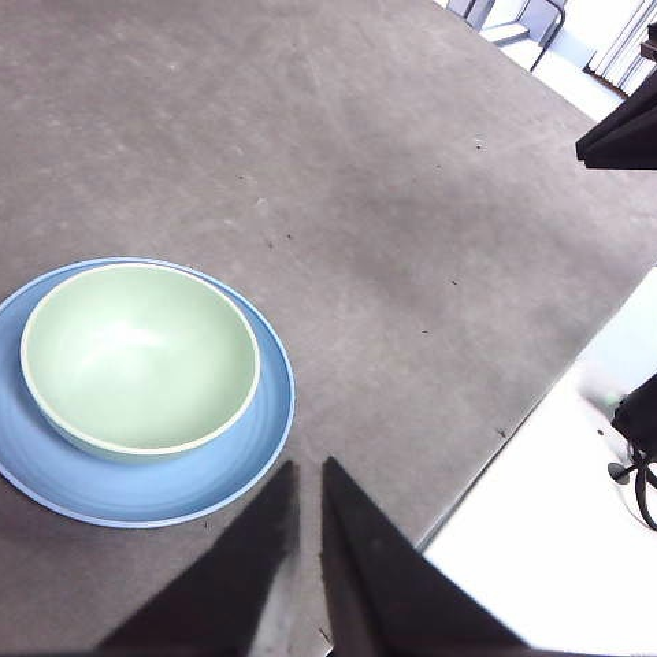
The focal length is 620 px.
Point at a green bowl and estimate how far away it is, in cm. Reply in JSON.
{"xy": [141, 356], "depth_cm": 43.1}
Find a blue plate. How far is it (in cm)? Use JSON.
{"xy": [96, 492], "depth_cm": 36.3}
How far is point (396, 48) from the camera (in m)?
0.87
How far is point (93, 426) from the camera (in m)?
0.39
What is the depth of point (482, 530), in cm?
44.2
